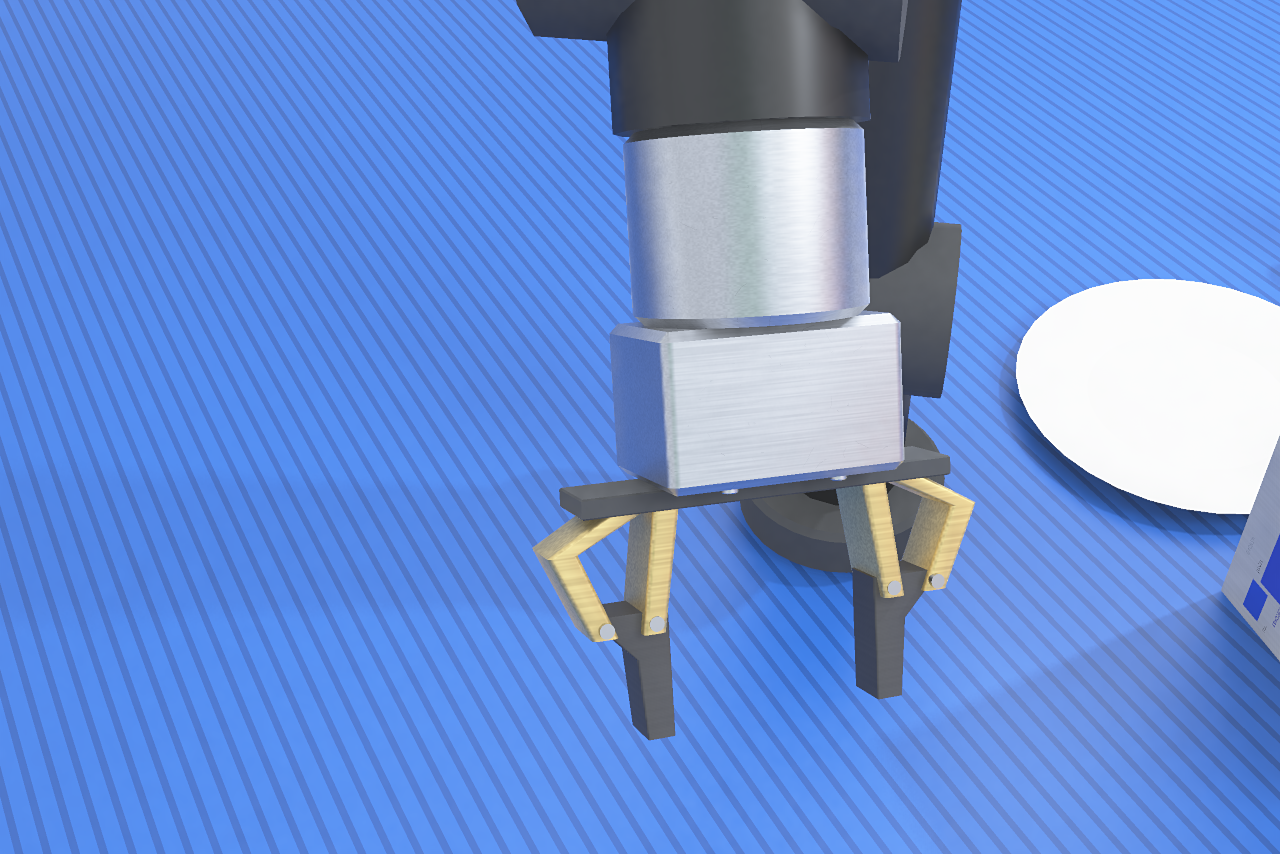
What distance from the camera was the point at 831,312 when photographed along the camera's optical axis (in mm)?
400

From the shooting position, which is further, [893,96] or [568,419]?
[568,419]

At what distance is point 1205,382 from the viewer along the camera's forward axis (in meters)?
0.995

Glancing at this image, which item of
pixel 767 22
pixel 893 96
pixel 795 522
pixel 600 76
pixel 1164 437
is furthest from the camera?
pixel 600 76

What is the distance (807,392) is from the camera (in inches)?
16.10

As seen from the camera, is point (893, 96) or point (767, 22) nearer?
point (767, 22)

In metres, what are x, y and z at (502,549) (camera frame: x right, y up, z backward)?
(-0.086, -0.077, -0.912)

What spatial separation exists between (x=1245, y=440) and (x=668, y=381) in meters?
0.680

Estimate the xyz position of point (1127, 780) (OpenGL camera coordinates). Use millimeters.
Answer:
(260, -189, -779)

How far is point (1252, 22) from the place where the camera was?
4.420 feet

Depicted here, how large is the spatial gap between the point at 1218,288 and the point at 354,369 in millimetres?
622

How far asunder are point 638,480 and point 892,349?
0.272ft

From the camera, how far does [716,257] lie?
0.393 m

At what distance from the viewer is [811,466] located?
412 mm

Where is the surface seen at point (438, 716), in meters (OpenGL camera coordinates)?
(-0.114, -0.163, -0.824)

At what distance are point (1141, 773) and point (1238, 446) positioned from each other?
269 mm

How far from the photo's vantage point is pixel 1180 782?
0.777 metres

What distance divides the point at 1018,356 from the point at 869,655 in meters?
0.595

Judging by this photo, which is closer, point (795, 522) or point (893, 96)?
point (893, 96)

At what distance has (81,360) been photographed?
41.62 inches

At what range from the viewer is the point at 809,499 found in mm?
887

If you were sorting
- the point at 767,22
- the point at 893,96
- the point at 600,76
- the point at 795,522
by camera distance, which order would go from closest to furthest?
the point at 767,22, the point at 893,96, the point at 795,522, the point at 600,76

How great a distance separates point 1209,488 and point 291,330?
2.109 feet
